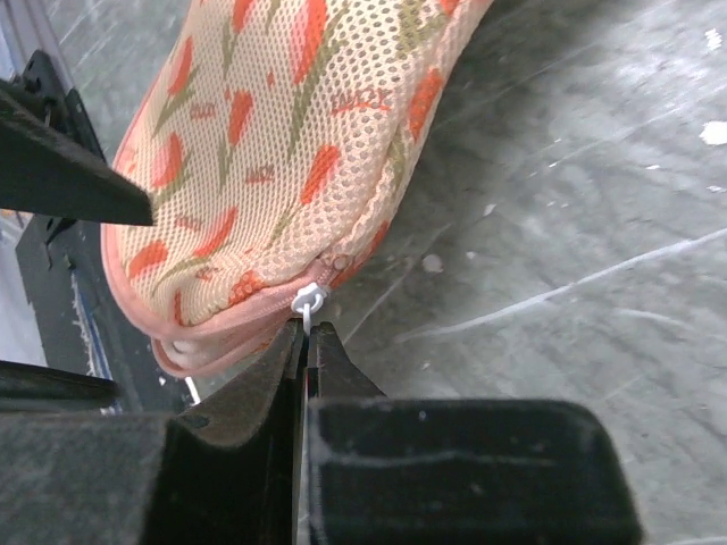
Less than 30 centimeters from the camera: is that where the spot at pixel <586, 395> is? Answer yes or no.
yes
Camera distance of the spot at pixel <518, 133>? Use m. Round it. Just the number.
0.18
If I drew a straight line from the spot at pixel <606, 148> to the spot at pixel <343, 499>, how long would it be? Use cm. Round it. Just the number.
16
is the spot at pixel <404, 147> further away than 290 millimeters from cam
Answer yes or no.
no
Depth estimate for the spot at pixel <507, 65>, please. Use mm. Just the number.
187
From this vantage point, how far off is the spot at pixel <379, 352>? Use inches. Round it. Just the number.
8
